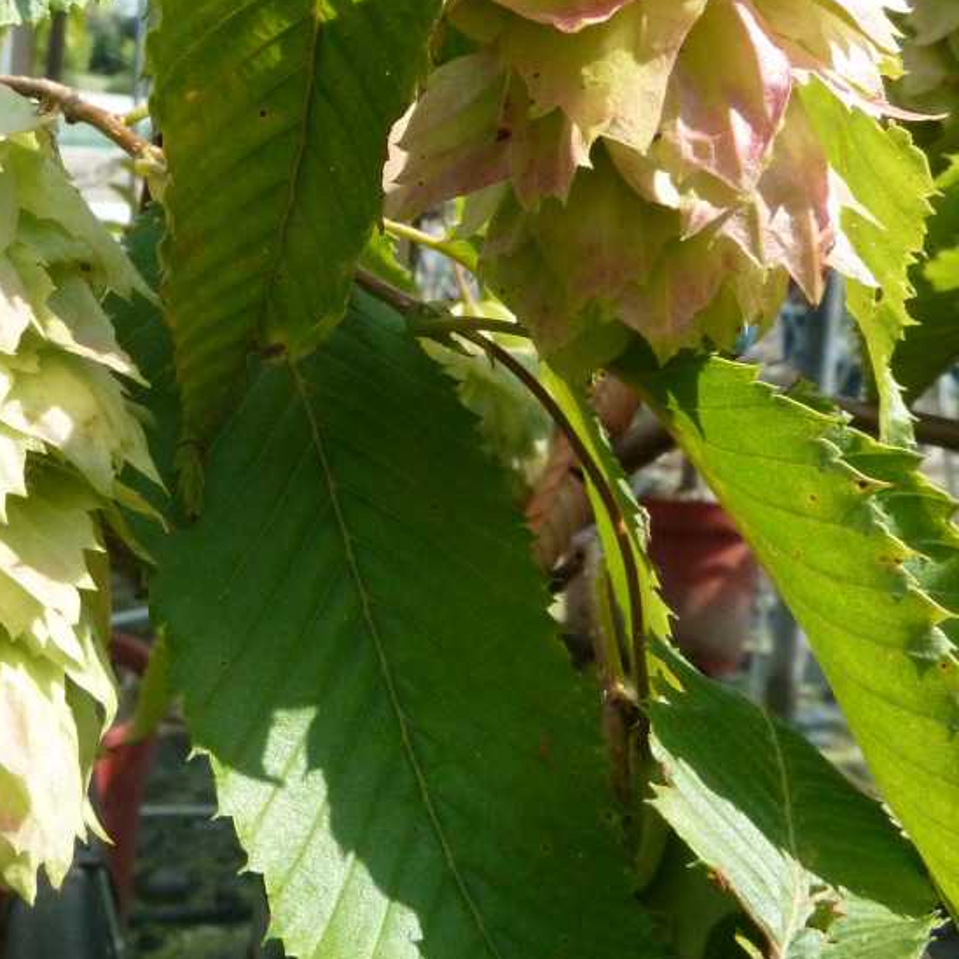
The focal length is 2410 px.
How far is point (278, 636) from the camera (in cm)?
17.5
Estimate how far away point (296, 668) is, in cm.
17.4
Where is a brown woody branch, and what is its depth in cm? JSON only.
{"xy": [86, 114], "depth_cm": 17.9}
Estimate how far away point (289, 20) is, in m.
0.160
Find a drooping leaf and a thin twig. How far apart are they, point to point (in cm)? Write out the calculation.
Drooping leaf: at (790, 853), depth ≈ 17.5 cm
Thin twig: at (577, 446), depth ≈ 18.4 cm
Gap in the image plane ≈ 3.3 cm
Depth gap = 18.4 - 17.5 = 0.9 cm
Total distance = sqrt(gap in the image plane^2 + depth gap^2) = sqrt(3.3^2 + 0.9^2) = 3.4 cm
